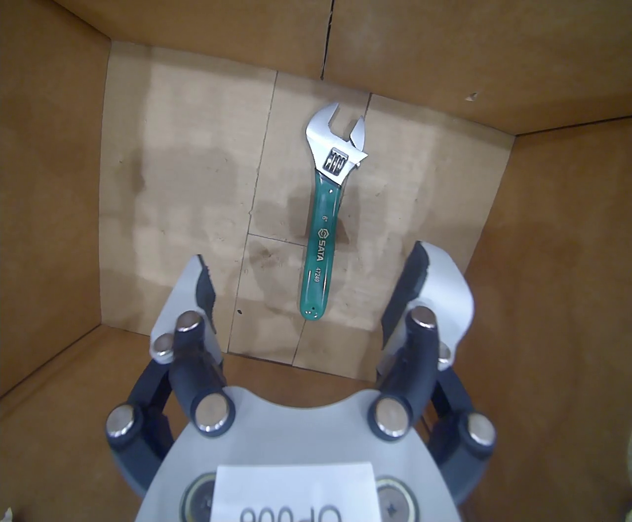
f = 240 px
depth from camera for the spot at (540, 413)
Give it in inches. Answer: Maybe 4.3 in.
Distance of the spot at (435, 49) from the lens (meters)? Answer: Somewhere near 0.099 m.
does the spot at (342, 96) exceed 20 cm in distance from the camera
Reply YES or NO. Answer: NO.
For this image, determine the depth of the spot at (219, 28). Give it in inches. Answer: It's about 4.7 in away.
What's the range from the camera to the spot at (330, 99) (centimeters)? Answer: The depth is 15.6 cm.
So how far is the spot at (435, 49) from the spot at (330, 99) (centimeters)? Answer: Best guess: 7.2 cm.
